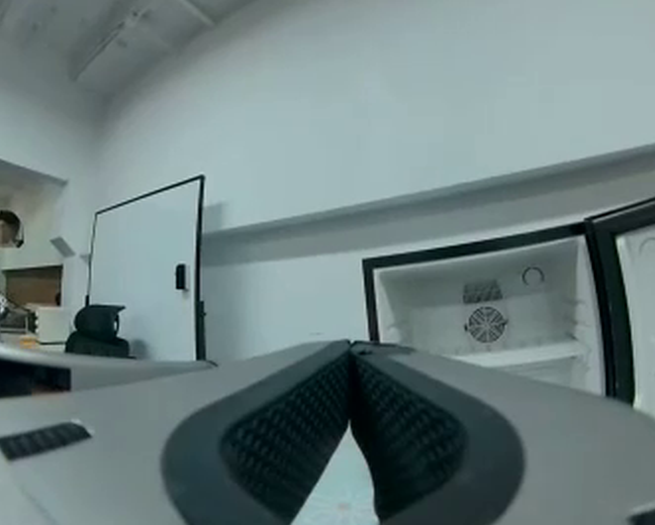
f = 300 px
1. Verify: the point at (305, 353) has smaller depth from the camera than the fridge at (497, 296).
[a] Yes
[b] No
[a] Yes
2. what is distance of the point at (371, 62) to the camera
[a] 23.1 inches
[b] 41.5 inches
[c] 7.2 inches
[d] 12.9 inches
[b] 41.5 inches
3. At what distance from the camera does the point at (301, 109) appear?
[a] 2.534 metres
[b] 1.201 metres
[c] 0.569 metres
[b] 1.201 metres
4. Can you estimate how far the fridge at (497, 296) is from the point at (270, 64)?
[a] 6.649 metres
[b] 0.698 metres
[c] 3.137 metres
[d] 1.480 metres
[d] 1.480 metres
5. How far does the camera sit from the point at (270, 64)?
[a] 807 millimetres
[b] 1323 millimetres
[b] 1323 millimetres
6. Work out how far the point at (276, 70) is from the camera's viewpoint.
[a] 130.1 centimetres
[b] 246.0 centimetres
[a] 130.1 centimetres
